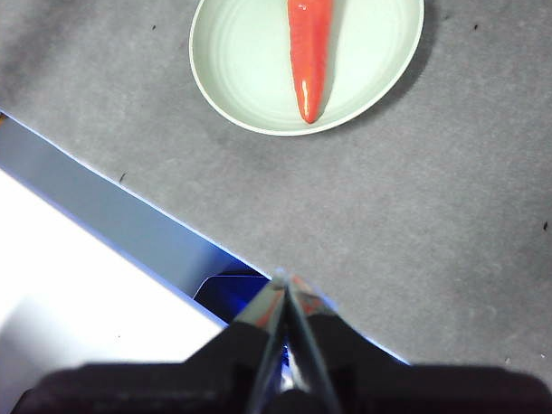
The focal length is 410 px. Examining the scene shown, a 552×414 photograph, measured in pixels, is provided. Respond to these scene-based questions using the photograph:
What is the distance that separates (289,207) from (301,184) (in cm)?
2.1

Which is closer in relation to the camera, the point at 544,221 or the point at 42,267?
the point at 544,221

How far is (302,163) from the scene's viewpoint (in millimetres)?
338

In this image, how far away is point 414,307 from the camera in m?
0.287

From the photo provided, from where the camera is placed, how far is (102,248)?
1.207 feet

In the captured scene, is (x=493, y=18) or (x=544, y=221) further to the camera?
(x=493, y=18)

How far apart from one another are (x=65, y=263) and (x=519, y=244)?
370 millimetres

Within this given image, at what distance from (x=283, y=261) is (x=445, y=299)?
0.396 ft

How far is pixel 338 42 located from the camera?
13.92 inches

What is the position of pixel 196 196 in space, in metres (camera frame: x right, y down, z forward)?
(-0.069, -0.009, 0.358)

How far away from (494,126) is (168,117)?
278 mm

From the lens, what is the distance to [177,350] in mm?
321

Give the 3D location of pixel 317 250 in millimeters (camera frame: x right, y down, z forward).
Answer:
(32, 34, 317)

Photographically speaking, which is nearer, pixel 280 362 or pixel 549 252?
pixel 280 362

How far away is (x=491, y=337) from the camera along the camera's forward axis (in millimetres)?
269

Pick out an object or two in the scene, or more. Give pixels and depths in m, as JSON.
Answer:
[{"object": "plate", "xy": [244, 70], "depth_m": 0.370}]

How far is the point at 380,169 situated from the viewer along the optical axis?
1.041ft

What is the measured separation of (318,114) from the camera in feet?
1.113
